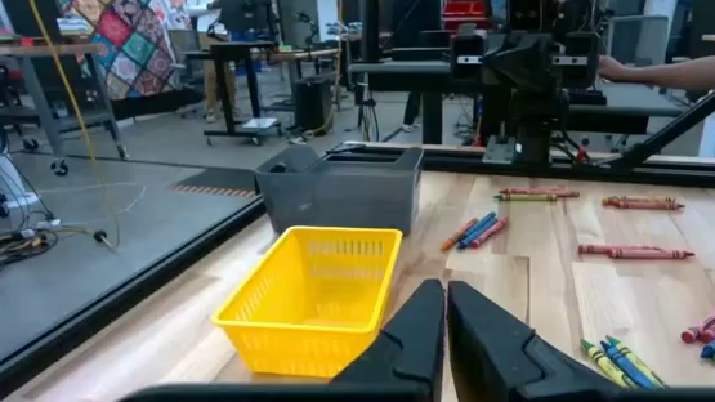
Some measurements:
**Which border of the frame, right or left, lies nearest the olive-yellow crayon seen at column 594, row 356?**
right

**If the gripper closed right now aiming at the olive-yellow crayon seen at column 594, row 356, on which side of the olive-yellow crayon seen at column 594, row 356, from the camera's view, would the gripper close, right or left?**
left

